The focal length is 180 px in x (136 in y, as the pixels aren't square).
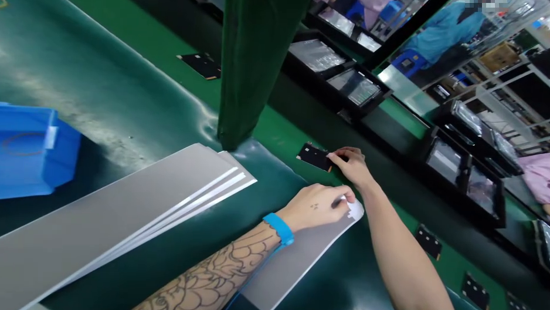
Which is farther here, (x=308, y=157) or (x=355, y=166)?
(x=308, y=157)

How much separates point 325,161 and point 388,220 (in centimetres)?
20.8

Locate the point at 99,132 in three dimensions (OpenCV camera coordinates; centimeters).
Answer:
(-27.0, -4.6, 34.5)

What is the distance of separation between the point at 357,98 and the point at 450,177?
1.593ft

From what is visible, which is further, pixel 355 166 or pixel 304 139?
pixel 304 139

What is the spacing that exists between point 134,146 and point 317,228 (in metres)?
0.365

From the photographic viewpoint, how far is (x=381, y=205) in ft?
1.017

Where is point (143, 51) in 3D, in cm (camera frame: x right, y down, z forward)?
(-29.9, -31.9, 50.8)

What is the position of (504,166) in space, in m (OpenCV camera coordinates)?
(0.986, 0.060, 0.623)

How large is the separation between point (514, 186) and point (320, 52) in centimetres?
124.5

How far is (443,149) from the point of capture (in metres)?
0.615

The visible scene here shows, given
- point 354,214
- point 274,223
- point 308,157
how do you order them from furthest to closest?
1. point 308,157
2. point 354,214
3. point 274,223

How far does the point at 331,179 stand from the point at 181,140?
0.311 meters

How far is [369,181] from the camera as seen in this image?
34.1 centimetres

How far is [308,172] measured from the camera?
38.8cm

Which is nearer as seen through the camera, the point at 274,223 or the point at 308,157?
the point at 274,223

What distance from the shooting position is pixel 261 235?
262 mm

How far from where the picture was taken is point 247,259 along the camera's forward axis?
0.240m

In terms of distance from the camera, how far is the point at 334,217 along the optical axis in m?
0.279

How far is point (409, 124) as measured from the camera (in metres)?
0.637

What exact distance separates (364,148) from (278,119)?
0.934 ft

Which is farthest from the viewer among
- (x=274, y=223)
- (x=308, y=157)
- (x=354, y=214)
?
(x=308, y=157)

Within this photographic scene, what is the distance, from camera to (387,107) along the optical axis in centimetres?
63.5
